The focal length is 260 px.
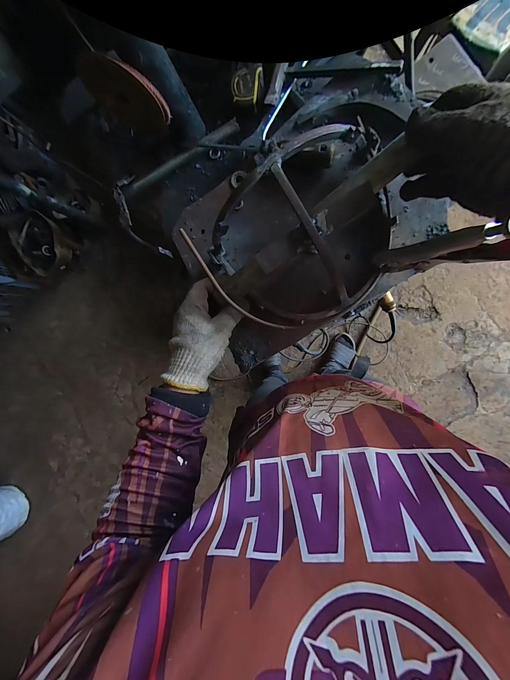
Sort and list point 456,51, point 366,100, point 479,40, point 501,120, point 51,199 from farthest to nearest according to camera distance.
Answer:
point 51,199
point 479,40
point 456,51
point 366,100
point 501,120

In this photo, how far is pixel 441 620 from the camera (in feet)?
0.414

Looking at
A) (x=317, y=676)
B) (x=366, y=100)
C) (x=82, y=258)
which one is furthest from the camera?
(x=82, y=258)

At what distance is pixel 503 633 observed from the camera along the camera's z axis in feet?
0.382

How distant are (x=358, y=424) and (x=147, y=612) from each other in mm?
198

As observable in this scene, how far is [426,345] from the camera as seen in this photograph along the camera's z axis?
3.646 feet

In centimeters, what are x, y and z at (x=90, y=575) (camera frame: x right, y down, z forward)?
(-14.3, 20.4, 22.9)

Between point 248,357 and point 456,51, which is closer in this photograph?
point 248,357

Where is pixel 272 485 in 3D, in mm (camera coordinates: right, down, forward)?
(15, 123, 222)

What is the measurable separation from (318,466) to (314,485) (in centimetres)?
1.6

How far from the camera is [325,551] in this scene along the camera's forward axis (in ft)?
0.556

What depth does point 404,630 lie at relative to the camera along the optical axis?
128 millimetres

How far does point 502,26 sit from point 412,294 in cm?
74.9

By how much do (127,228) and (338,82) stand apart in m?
0.396

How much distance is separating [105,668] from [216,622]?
0.061 m

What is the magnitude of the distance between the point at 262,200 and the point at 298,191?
2.18 inches

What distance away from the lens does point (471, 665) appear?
0.366 ft

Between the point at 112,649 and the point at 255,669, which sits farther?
the point at 112,649

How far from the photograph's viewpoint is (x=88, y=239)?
1.362 meters

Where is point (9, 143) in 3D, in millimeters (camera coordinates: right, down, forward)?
(-1220, -976, 1314)

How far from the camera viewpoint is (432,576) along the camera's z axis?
14.2 cm

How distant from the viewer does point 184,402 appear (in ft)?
1.027

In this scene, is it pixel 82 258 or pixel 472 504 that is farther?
pixel 82 258
